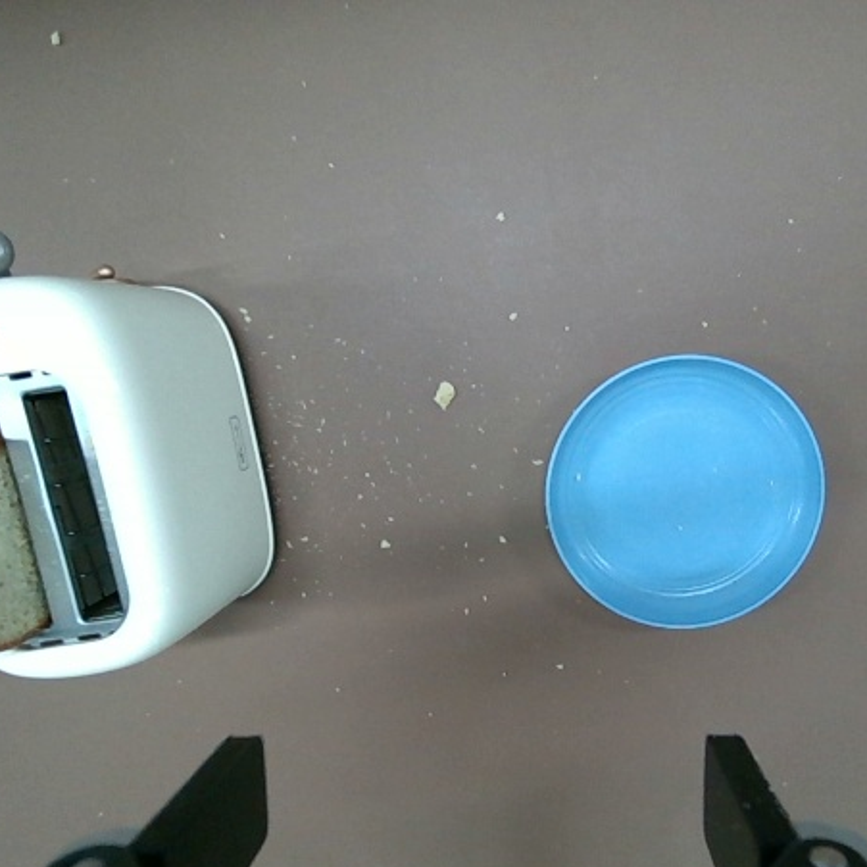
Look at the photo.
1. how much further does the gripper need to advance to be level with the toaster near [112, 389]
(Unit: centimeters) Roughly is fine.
Measured along the approach axis, the fingertips are short of the toaster near [112, 389] by 23 cm.
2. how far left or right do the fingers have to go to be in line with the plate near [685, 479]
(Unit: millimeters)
Relative to the jaws, the side-to-side position of the plate near [685, 479] is 120 mm to the right.
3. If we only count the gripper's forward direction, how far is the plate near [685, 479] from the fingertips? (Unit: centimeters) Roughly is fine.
The axial distance from the jaws to the plate near [685, 479] is 39 cm.
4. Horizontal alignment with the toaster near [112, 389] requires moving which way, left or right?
Compared with the jaws, the toaster near [112, 389] is off to the left.
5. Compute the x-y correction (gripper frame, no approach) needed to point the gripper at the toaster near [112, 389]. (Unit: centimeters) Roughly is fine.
To center the toaster near [112, 389] on the tool axis, the gripper moves 21 cm to the left and 8 cm up.
